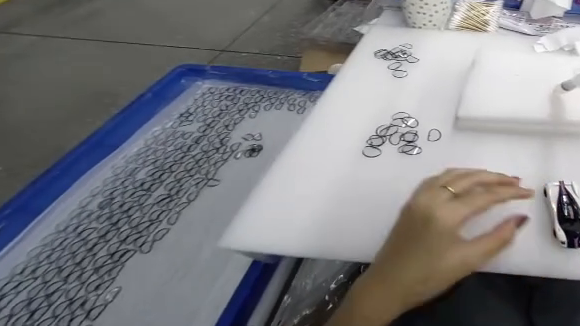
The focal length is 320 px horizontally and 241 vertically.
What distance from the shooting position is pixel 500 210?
0.22 m

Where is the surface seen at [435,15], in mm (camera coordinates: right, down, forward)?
(158, -262, 394)

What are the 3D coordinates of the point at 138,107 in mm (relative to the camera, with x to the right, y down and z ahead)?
(-243, -142, 797)

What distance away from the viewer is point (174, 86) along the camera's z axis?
0.81 metres

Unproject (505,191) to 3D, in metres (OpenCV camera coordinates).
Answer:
(0.140, 0.041, 0.220)

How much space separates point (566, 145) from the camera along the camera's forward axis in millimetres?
261

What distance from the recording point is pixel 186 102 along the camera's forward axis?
2.755ft

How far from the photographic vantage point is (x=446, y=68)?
1.221ft

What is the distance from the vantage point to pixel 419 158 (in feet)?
1.07

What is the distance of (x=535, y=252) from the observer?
0.24 m

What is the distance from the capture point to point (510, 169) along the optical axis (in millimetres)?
277

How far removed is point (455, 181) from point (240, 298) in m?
0.36

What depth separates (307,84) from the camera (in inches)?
26.40

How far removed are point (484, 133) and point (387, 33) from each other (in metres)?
0.26
